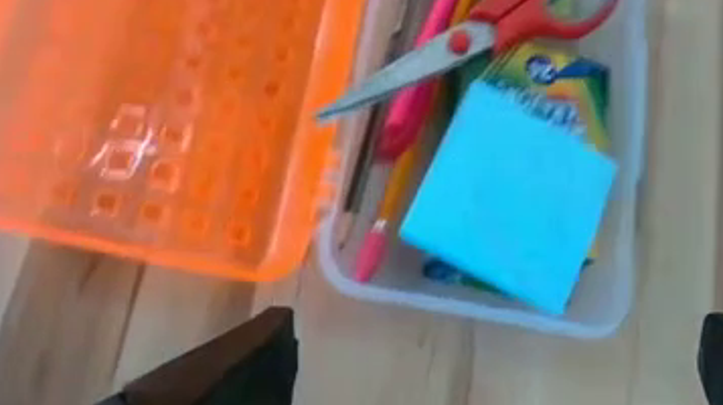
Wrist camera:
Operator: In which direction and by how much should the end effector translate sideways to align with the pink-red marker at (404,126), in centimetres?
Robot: The side offset from the fingertips to the pink-red marker at (404,126) works out to 3.4cm to the left.
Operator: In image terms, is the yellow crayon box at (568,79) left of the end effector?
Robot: no
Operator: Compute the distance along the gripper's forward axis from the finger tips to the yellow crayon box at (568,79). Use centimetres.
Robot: The gripper's remaining advance to be level with the yellow crayon box at (568,79) is 22.1cm.
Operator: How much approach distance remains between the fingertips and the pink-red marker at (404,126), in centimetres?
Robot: Along the gripper's pointing direction, the pink-red marker at (404,126) lies ahead of the fingertips by 20.0cm.
